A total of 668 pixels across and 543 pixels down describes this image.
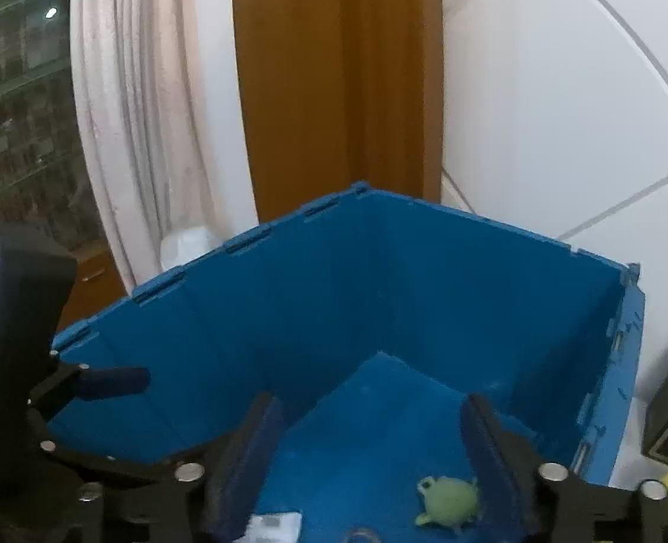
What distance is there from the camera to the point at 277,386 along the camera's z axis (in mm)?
489

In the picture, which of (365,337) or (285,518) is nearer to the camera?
(285,518)

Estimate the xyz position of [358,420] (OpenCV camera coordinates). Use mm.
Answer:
(35, 227, 526)

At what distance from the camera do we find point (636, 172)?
378mm

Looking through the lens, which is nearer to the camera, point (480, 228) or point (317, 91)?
point (480, 228)

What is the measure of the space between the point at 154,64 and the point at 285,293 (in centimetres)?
109.4

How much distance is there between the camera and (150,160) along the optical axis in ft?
3.66

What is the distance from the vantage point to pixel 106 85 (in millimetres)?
841

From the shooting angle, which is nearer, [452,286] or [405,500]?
[405,500]

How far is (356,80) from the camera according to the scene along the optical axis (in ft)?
1.69

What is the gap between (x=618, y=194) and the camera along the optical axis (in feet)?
1.35

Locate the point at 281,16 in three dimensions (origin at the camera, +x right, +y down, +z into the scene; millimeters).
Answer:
(-105, -457, 536)

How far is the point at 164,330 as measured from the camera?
1.161ft

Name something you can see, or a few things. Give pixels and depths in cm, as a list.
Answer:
- wooden post (332, 53): 50.6 cm
- white curtain (143, 76): 97.0 cm

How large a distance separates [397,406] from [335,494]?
0.581 feet

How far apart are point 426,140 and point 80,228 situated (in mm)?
1385

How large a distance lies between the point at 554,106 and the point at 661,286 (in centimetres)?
32.5

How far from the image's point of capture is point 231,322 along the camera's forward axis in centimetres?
41.5
